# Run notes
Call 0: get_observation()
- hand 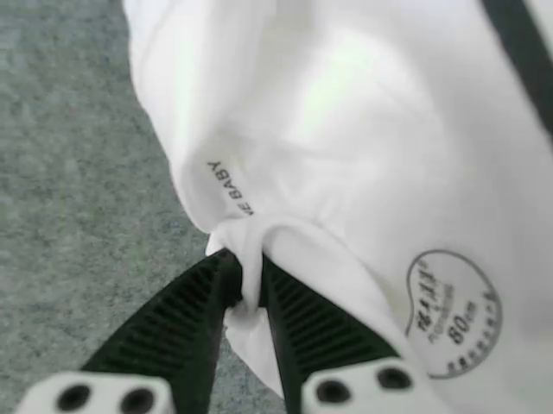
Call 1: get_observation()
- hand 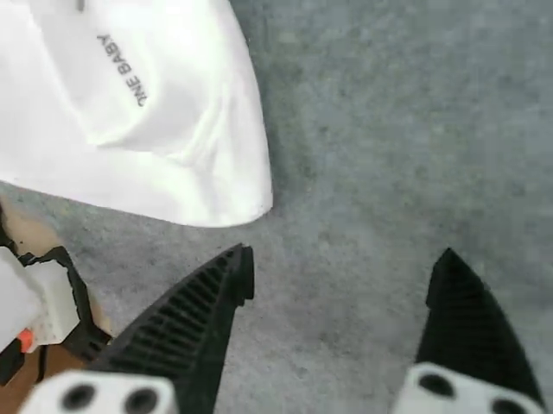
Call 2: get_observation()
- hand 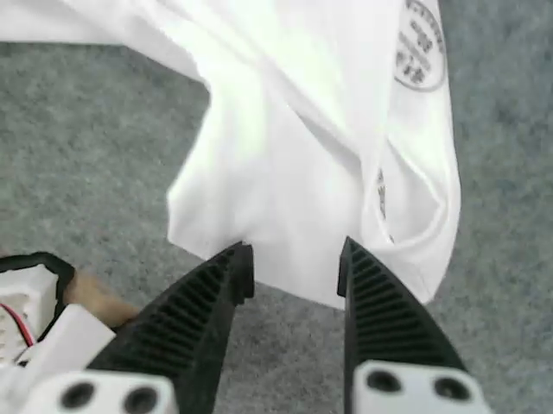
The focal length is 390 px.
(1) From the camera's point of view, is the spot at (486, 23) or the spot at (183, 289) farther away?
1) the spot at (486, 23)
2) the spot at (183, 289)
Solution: 1
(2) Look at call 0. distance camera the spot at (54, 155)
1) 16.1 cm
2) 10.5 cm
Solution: 2
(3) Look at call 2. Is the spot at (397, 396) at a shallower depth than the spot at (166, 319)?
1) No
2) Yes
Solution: 2
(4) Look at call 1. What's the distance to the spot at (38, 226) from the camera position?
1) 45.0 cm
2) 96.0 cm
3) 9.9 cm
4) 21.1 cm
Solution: 4
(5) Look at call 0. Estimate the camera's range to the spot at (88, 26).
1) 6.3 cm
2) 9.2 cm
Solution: 2
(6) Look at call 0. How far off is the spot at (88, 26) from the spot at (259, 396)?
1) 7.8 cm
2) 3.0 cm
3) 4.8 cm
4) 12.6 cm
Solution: 4
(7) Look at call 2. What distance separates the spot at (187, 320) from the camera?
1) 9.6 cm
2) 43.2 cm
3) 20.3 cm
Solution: 1
